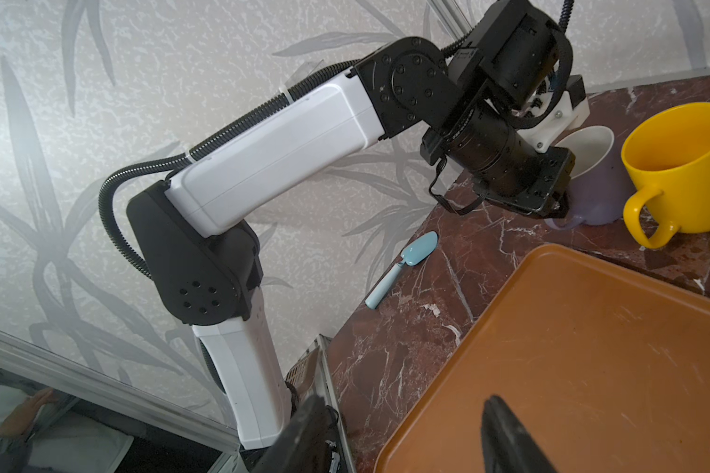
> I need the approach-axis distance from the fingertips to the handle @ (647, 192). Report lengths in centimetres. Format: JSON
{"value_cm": 21.7}
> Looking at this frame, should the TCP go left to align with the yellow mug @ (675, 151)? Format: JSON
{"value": false}
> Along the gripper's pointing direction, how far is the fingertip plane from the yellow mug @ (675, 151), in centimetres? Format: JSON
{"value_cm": 26.8}
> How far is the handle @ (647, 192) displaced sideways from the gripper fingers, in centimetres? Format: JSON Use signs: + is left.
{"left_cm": -23.8}
